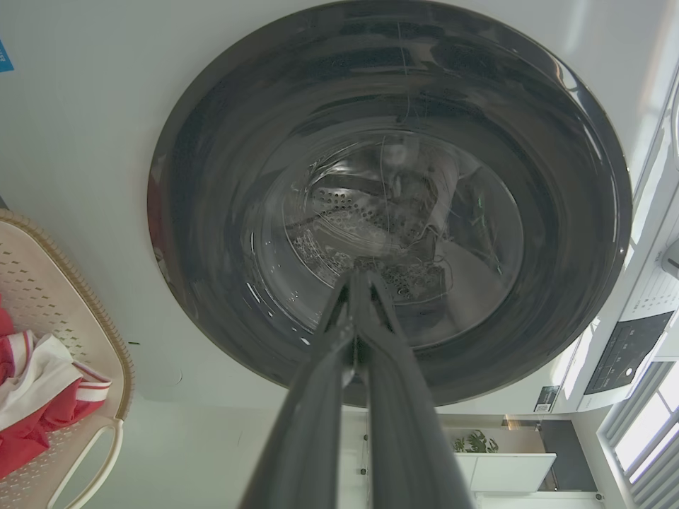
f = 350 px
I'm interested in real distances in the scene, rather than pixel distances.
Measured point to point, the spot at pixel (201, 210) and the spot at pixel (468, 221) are 29.0 centimetres apart.
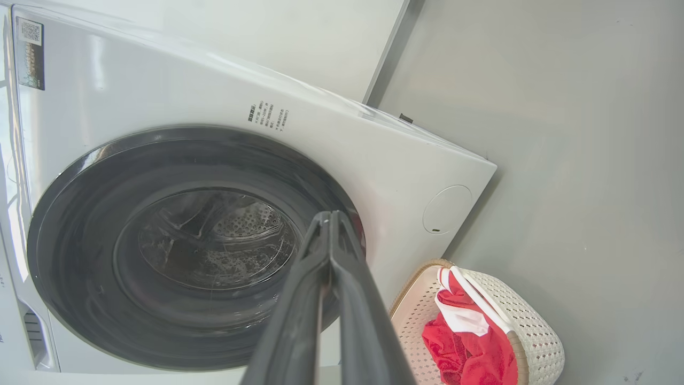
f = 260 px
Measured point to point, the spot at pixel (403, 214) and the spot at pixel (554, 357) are 30.7 centimetres apart.
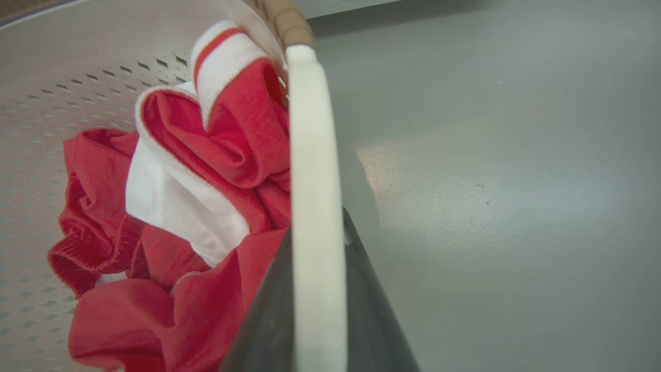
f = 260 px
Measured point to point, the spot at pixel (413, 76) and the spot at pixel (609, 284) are 22.2 centimetres apart.
